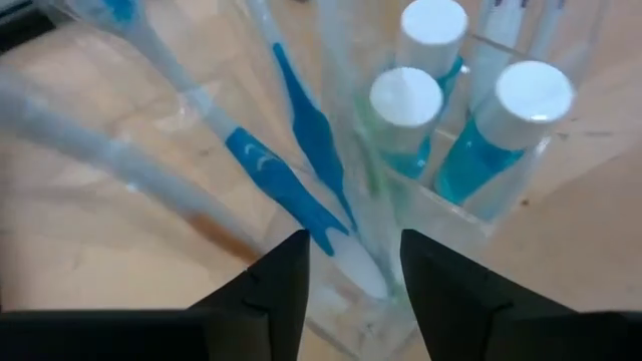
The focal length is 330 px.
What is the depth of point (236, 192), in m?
0.205
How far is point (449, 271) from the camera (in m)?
0.074
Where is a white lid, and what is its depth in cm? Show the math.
Location: (520, 113)
Edges: (497, 79), (548, 130)
Span in pixels = √((548 - 497)² + (130 - 79)²) = 72 px
Actual span ≈ 2.1 cm
Depth = focal length · actual span / span in pixels = 330 · 2.1 / 72 = 9.6 cm
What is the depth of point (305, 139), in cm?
20.9
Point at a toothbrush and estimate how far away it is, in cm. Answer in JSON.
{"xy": [116, 15], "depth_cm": 26.2}
